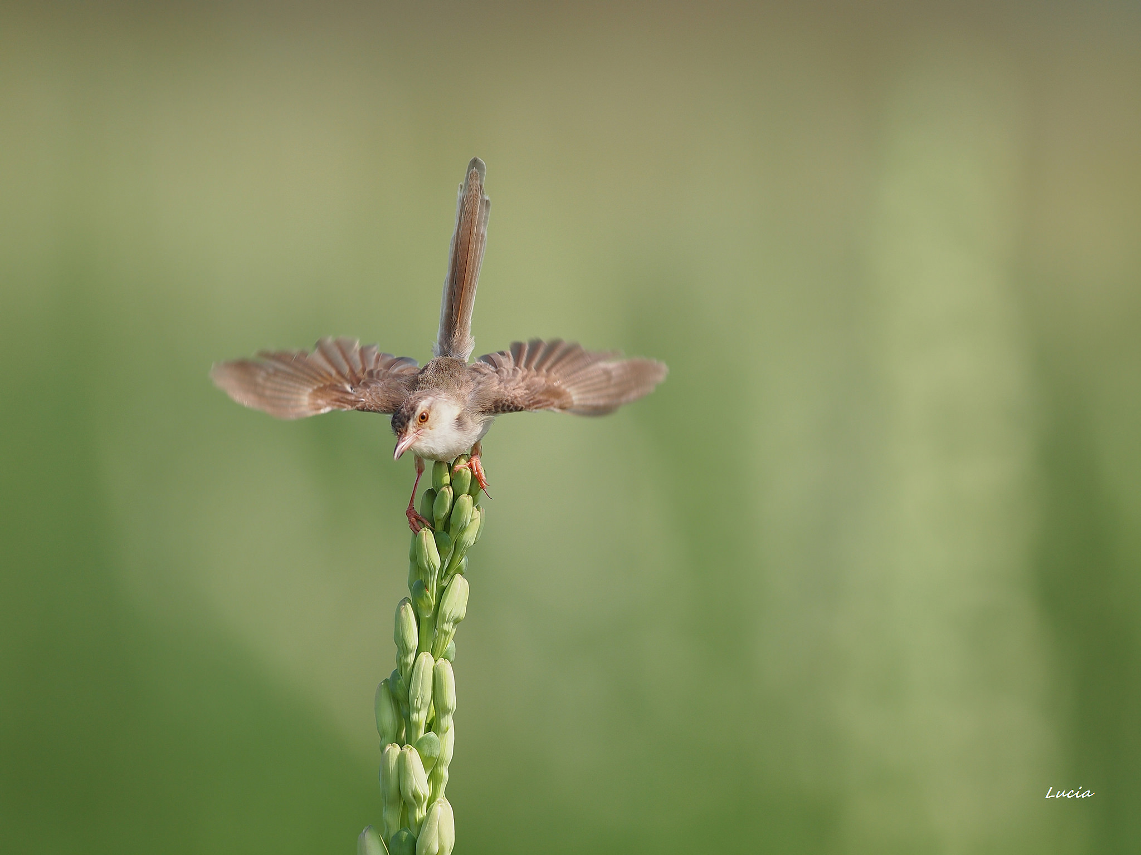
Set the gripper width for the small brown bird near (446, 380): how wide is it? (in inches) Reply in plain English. I'd estimate 5.3 inches.
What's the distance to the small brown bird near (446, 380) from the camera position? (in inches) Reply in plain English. 15.7 inches or so.
